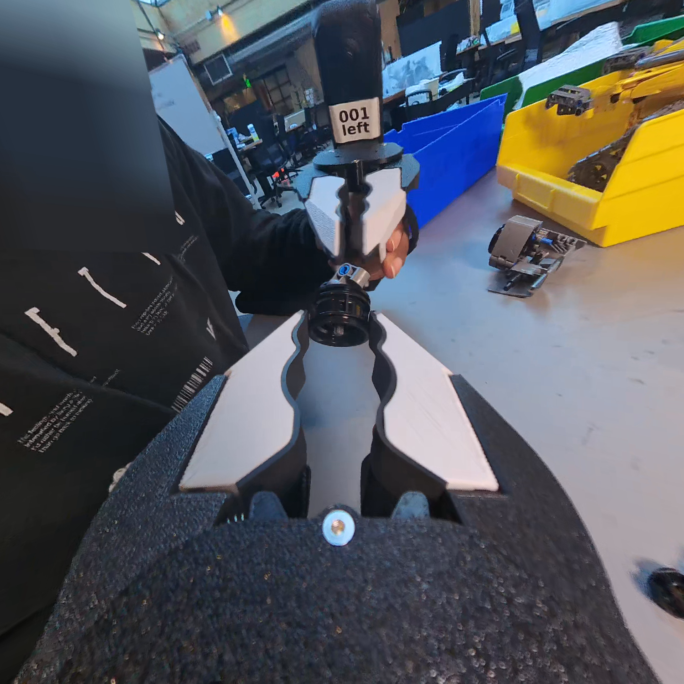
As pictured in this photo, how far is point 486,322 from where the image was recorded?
0.253 m

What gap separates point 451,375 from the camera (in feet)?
0.306

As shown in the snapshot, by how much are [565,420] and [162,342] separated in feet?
0.947

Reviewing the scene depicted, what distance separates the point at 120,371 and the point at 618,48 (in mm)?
820

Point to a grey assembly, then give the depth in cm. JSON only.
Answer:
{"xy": [529, 255], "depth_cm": 28.3}

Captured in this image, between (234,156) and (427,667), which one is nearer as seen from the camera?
(427,667)

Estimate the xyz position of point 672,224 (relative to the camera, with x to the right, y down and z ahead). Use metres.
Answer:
(0.296, -0.106, 0.257)

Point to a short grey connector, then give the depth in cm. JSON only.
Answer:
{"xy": [357, 275], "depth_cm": 14.2}

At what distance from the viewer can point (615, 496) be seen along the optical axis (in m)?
0.140

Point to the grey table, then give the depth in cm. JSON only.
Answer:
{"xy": [481, 370], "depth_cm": 21.8}

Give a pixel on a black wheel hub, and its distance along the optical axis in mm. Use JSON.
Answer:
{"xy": [338, 329], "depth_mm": 136}

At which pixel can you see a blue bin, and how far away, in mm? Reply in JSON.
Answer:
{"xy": [451, 155], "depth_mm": 426}

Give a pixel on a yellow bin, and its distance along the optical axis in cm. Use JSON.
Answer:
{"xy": [592, 177], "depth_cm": 32.6}

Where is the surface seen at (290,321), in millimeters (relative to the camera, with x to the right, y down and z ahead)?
(-22, -9, 122)

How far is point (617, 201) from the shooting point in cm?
24.0

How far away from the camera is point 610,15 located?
2.284 metres

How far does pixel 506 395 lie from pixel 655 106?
0.330 metres

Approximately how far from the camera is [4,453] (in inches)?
5.73

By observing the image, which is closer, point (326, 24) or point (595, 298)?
point (326, 24)

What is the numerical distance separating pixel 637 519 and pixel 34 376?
31.1 centimetres

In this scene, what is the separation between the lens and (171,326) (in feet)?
0.793

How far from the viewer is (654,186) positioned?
0.232m

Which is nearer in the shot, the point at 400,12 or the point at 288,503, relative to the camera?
the point at 288,503
